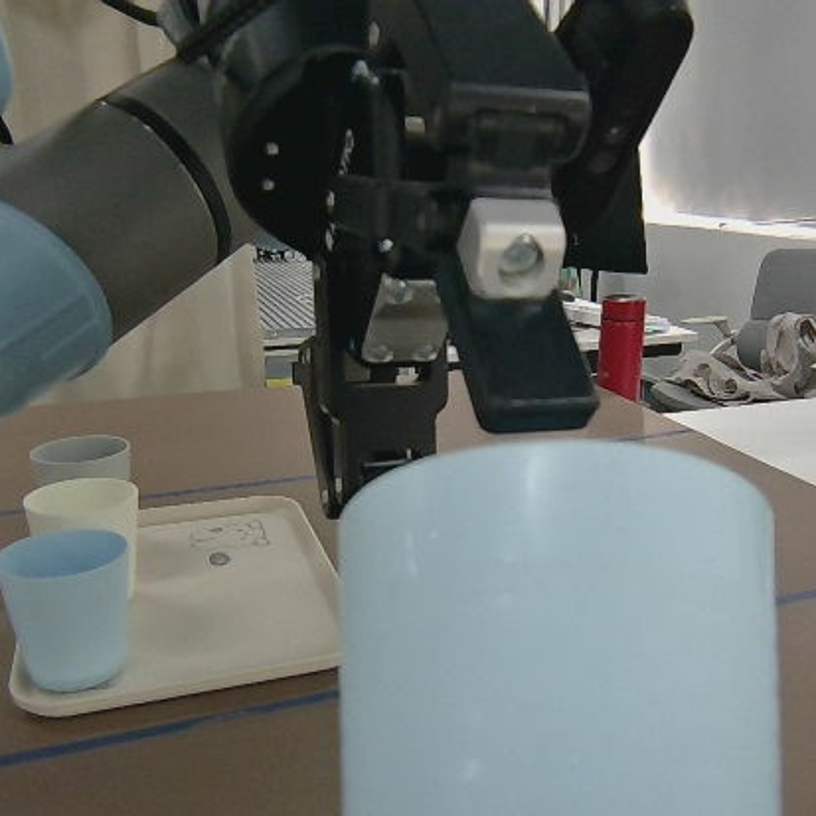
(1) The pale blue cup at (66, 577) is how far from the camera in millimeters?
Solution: 530 mm.
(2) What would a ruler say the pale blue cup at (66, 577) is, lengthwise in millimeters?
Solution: 100 mm.
